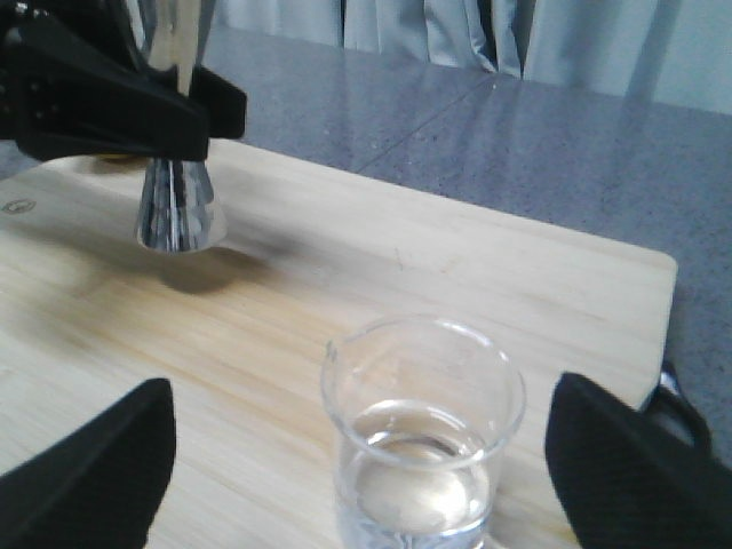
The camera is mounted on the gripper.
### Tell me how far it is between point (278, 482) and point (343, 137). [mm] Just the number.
331

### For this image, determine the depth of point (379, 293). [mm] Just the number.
259

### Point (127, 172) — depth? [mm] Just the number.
349

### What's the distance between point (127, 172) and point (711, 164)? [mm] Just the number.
424

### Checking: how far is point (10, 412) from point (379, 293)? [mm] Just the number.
148

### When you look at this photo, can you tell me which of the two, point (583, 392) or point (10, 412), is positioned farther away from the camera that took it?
point (10, 412)

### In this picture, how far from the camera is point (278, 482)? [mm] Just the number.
176

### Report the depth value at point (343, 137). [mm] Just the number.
459

